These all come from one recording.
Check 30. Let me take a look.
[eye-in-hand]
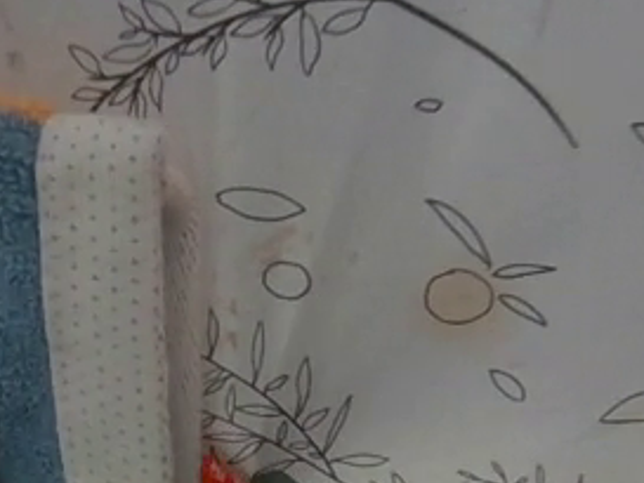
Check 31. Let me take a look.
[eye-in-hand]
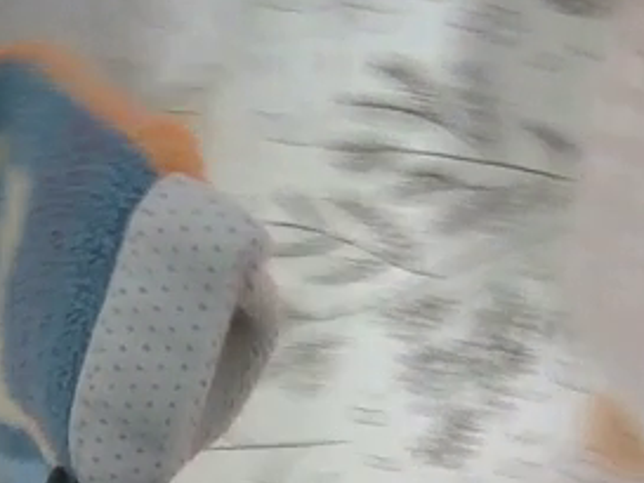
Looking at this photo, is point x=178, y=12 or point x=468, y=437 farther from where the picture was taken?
point x=468, y=437
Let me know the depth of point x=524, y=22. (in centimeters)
about 24.3 centimeters
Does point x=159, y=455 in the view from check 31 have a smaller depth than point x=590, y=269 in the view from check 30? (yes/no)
yes
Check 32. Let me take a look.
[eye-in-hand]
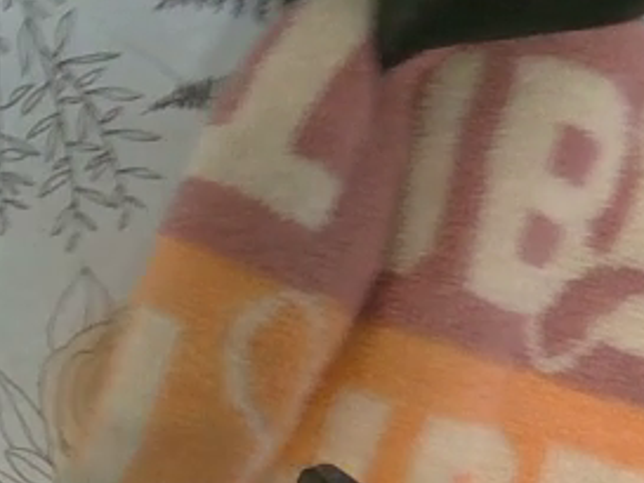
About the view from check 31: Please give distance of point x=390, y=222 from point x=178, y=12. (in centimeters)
about 7.0 centimeters
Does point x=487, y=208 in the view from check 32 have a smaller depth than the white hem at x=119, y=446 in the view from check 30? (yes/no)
no
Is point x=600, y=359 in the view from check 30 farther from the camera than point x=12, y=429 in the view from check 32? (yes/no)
no
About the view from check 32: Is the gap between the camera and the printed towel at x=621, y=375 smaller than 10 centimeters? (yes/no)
no
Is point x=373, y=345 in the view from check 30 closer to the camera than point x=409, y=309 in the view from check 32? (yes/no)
yes
